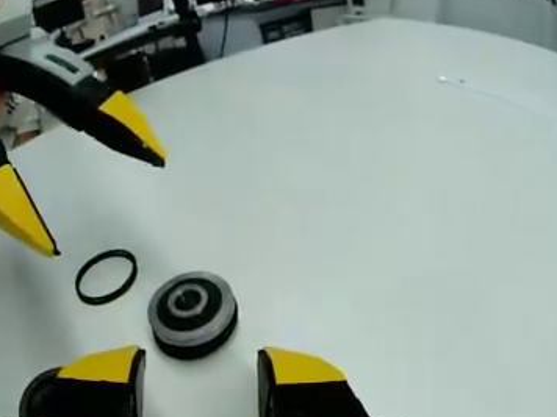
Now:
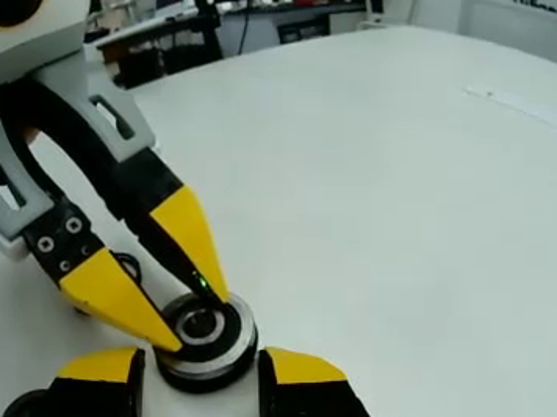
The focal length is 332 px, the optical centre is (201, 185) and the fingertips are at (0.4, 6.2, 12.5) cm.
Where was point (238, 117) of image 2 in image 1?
[222, 118]
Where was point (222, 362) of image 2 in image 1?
[208, 329]
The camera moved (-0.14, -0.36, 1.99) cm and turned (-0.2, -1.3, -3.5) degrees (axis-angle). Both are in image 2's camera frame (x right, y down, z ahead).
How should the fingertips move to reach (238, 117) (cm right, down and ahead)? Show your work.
Match in image 1: (222, 118)
Lens distortion: small
With the camera's turn undone = (222, 118) rotated by (0.2, 1.3, 3.5) degrees = (234, 118)
Disparity in x = 234 - 238 = -4 px, too small to triangulate
Depth ≈ 34.2 cm
Right of the camera = (x - centre x) × depth / focal length = (238 - 201) × 34.2 / 332 = 3.8 cm
Down from the camera = (y - centre y) × depth / focal length = (117 - 185) × 34.2 / 332 = -7.0 cm
Offset = (right, down, depth) - fingertips = (3.8, -7.0, 34.2) - (0.4, 6.2, 12.5) = (3.4, -13.2, 21.7) cm
Between the fingers? no
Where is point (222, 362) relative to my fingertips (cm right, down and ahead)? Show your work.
Match in image 1: (208, 329)
Lens distortion: too large to triangulate
Depth ≈ 10.6 cm
Right of the camera ≈ 0.7 cm
Down from the camera ≈ 6.3 cm
Offset = (right, down, depth) - fingertips = (0.7, 6.3, 10.6) - (0.4, 6.2, 12.5) = (0.3, 0.1, -1.9) cm
Between the fingers? yes
